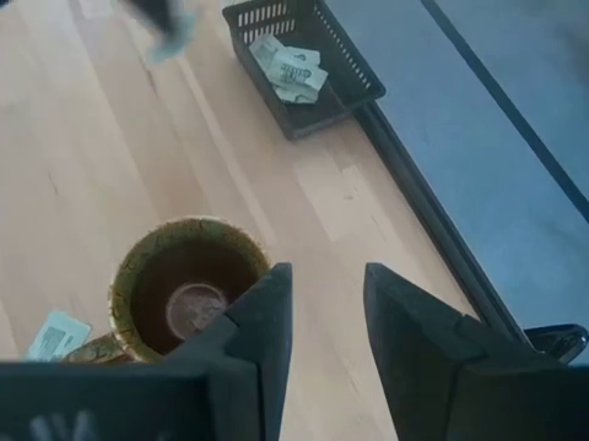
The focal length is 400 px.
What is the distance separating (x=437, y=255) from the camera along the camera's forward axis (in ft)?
1.36

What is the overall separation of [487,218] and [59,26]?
1473 mm

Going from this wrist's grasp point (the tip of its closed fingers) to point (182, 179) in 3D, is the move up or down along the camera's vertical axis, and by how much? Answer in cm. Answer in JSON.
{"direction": "up", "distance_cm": 5.8}

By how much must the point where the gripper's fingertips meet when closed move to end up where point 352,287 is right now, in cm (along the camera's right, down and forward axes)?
(4.9, 4.7, 27.3)

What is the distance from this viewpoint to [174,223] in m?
0.25

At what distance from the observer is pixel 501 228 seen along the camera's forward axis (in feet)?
4.91

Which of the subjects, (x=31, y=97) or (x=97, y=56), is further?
(x=97, y=56)

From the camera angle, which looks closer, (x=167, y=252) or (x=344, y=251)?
(x=167, y=252)

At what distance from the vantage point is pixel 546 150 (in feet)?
5.57

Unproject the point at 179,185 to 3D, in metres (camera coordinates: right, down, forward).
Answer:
(-0.112, -0.034, 0.381)

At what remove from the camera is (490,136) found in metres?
1.65

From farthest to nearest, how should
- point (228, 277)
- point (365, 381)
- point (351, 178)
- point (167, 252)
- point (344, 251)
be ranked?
point (351, 178)
point (344, 251)
point (365, 381)
point (228, 277)
point (167, 252)

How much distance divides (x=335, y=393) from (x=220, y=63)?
1.185 ft

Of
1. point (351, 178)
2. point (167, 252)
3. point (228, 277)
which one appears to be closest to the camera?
point (167, 252)

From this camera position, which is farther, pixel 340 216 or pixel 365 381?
pixel 340 216

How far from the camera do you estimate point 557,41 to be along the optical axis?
196.9 centimetres

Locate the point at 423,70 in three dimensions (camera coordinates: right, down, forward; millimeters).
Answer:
(554, -645, 1703)

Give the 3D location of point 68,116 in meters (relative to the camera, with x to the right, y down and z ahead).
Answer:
(-0.224, -0.102, 0.379)

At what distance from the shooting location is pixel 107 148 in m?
0.38

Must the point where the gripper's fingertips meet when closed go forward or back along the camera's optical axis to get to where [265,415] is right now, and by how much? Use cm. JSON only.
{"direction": "back", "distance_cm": 3.1}

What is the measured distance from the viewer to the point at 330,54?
44.1cm

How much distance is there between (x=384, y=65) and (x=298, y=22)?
4.322 feet

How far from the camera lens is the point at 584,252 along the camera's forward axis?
1554 millimetres

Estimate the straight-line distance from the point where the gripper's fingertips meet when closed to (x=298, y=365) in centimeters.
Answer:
26.2

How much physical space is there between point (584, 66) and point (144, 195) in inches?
91.33

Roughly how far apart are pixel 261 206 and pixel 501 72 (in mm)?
1841

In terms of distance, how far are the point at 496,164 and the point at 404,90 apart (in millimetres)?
478
